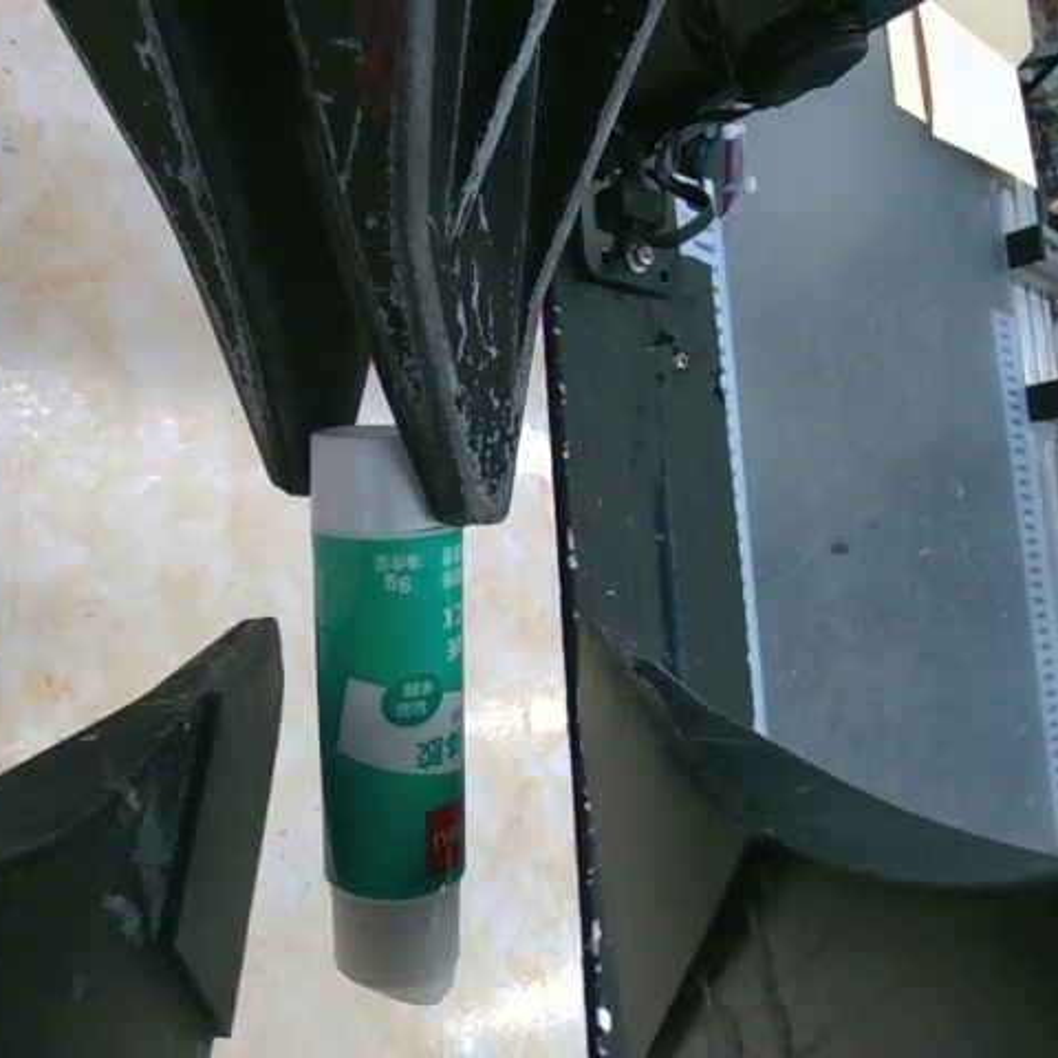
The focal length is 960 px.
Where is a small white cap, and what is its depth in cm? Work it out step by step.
Location: (397, 935)
Edge pixels: (336, 946), (458, 944)
Span in pixels = sqrt((458 - 336)^2 + (946 - 944)^2) = 122 px
True span: about 1.6 cm
Distance from the camera = focal length * true span / span in pixels = 960 * 1.6 / 122 = 12.6 cm
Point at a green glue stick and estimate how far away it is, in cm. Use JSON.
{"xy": [391, 571], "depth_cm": 11.3}
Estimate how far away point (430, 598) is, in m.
0.116
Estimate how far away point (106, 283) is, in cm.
29.4
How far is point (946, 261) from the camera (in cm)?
67.3
